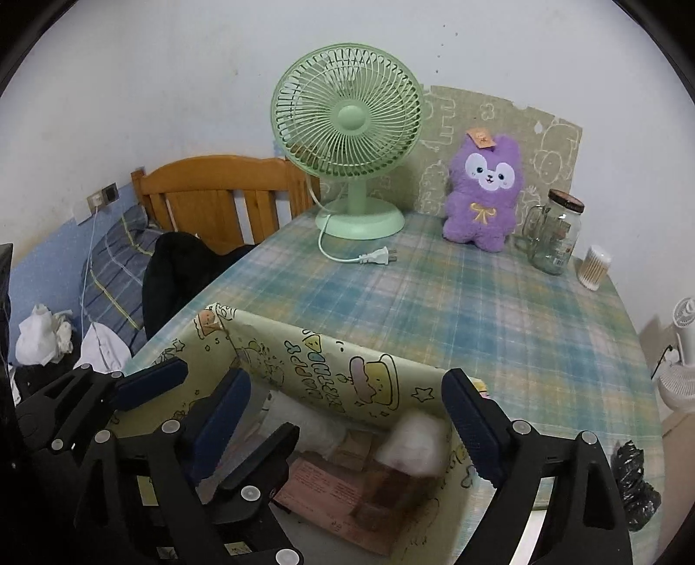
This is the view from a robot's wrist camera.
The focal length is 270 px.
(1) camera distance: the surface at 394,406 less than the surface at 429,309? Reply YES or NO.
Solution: YES.
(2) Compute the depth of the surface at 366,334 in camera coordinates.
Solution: About 29.3 centimetres.
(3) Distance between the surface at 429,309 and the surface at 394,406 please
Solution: About 18.4 centimetres.
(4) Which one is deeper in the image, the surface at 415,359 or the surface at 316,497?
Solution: The surface at 415,359.
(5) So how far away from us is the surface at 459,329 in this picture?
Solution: About 29.4 centimetres.
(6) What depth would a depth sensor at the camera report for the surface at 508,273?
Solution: About 38.0 centimetres.
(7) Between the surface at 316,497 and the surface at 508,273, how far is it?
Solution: About 41.2 centimetres.
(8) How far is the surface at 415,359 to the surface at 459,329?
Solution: About 7.4 centimetres.
